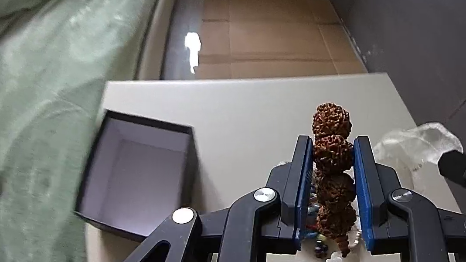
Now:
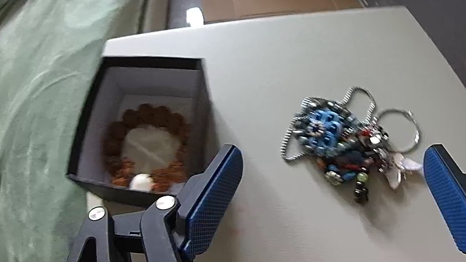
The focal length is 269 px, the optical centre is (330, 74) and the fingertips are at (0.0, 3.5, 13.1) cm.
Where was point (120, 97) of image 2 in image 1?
[118, 143]
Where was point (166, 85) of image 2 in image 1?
[160, 140]
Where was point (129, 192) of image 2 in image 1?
[125, 232]
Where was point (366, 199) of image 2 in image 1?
[325, 255]
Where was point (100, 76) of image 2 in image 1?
[103, 127]
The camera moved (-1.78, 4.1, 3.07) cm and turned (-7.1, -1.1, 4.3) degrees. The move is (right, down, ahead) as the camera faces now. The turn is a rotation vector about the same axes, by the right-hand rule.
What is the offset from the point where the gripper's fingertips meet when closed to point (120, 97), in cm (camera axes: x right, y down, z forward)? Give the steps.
Same point in image 1: (118, 143)
Lens distortion: too large to triangulate
Depth by eye ≈ 19.9 cm
Right of the camera ≈ -20.2 cm
Down from the camera ≈ 2.2 cm
From the fingertips = (right, down, depth) − fingertips = (-20.2, 2.2, 19.9) − (0.0, 3.5, 13.1) = (-20.2, -1.3, 6.8) cm
Would closing now pinch that exact spot? no
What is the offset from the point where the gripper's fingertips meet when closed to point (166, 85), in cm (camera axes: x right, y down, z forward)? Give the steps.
Same point in image 1: (160, 140)
Lens distortion: too large to triangulate
Depth by eye ≈ 20.7 cm
Right of the camera ≈ -14.6 cm
Down from the camera ≈ 0.9 cm
From the fingertips = (right, down, depth) − fingertips = (-14.6, 0.9, 20.7) − (0.0, 3.5, 13.1) = (-14.6, -2.6, 7.6) cm
Would closing now pinch that exact spot? no
